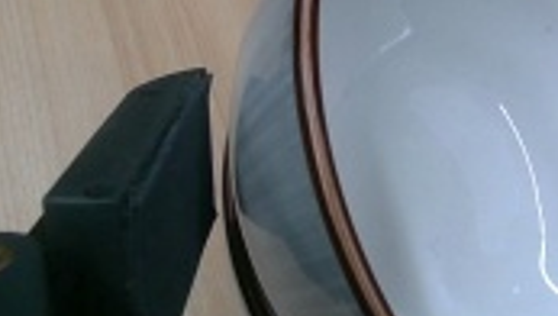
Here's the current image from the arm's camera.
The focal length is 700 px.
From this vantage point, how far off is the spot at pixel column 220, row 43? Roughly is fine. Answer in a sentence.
Seen from the camera, the spot at pixel column 220, row 43 lies at a depth of 252 mm.
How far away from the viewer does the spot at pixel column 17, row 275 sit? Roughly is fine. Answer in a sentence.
The distance between the camera and the spot at pixel column 17, row 275 comes out to 66 mm.
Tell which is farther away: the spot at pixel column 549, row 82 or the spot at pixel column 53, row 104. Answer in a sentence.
Ranking the spot at pixel column 549, row 82 and the spot at pixel column 53, row 104 by depth, the farther comes out as the spot at pixel column 53, row 104.
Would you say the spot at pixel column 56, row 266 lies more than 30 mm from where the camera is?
yes
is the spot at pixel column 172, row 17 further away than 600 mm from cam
no
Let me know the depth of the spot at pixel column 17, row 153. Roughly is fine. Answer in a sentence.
Along the camera's viewing axis, the spot at pixel column 17, row 153 is 236 mm out.
